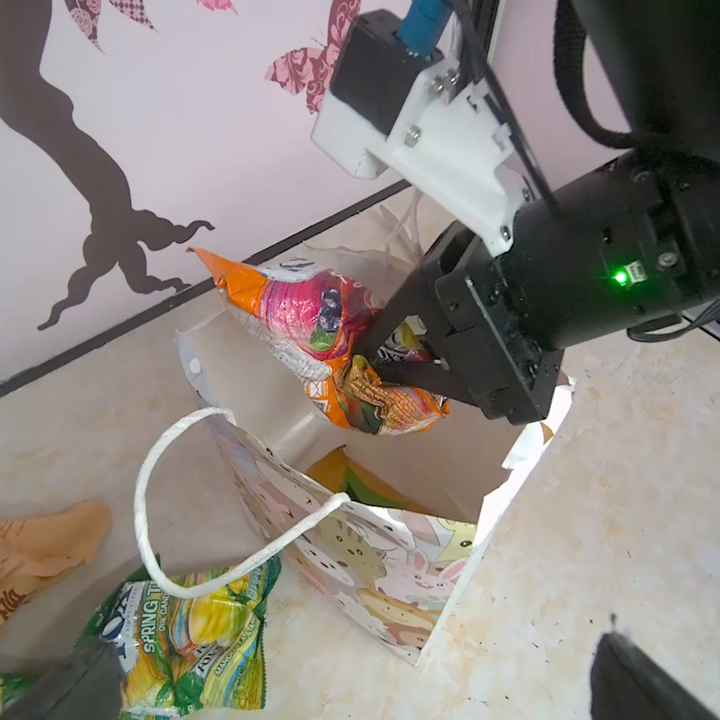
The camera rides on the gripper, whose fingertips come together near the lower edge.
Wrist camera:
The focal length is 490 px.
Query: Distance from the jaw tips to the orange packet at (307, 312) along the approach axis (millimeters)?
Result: 161mm
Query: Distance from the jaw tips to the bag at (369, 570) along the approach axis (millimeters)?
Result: 156mm
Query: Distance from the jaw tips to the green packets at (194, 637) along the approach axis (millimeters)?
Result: 216mm
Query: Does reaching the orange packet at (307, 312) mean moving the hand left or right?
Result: left
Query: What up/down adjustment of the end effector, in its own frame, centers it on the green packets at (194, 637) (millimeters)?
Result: 266mm down
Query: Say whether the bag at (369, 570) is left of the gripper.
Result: no
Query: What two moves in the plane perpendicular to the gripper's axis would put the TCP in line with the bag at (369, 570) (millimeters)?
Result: 15mm right and 136mm down
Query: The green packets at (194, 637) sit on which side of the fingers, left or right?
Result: left
